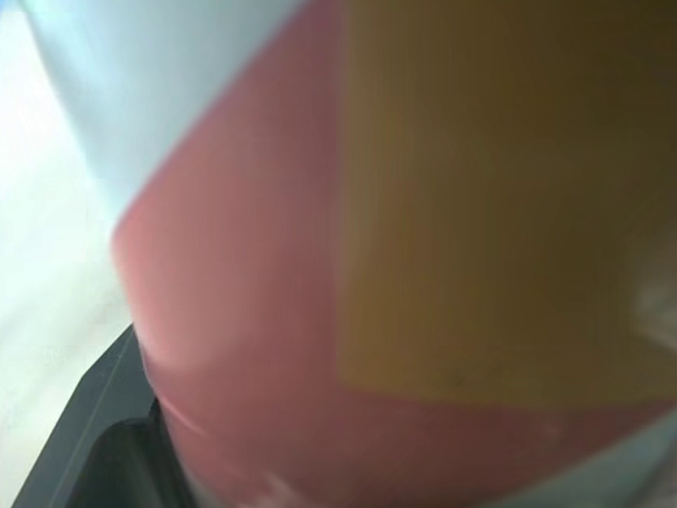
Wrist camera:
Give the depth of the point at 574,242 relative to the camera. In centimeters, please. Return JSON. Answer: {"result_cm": 4.9}
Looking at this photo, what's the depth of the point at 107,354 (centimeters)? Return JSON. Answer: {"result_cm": 7.4}
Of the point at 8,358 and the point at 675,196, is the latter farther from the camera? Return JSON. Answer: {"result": false}
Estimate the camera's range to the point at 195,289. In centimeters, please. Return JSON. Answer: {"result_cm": 5.9}
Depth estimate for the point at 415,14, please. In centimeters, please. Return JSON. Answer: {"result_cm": 4.3}
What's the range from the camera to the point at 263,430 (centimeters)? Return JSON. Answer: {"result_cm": 6.4}
